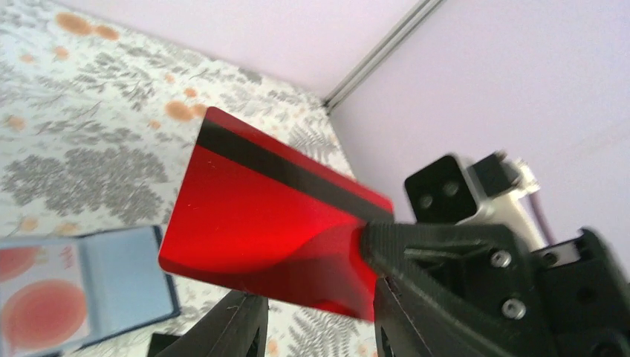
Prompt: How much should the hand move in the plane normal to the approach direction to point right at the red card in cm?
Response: It needs 1.5 centimetres to the left and 2.1 centimetres up.

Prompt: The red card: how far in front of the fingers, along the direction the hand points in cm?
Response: About 0.9 centimetres.

